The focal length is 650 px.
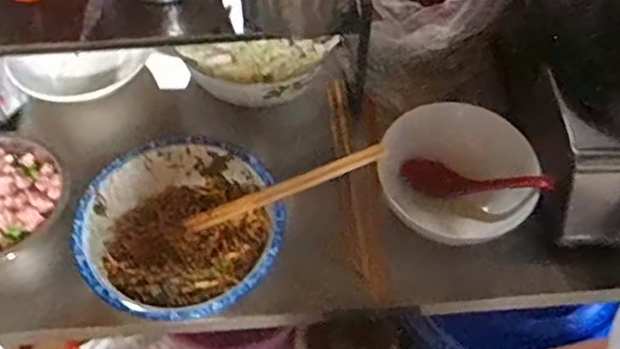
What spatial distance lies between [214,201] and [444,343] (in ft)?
1.386

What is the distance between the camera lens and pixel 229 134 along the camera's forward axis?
0.849m

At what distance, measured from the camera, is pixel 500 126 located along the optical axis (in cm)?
68.1

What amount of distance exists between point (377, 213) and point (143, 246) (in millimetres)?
253

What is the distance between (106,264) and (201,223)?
0.098 m

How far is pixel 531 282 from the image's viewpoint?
2.278ft

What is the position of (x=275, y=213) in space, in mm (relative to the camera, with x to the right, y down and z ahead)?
(-34, 39, 653)

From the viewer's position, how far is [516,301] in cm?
70.5

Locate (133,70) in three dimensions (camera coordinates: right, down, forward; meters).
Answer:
(-0.219, -0.129, 0.823)

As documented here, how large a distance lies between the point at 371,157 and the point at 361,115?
0.484 ft

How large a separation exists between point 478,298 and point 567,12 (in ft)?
1.109

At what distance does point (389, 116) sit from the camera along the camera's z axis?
787 mm

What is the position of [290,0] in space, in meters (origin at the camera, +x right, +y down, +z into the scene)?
(-0.019, -0.172, 0.639)

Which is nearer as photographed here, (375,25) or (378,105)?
(375,25)

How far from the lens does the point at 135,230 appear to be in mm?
686

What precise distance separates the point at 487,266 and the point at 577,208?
0.117 metres

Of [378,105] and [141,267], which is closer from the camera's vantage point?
[141,267]

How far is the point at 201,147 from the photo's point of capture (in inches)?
27.56

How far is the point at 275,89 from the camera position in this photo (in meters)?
0.748

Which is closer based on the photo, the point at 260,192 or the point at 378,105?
the point at 260,192

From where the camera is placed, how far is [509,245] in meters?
0.691
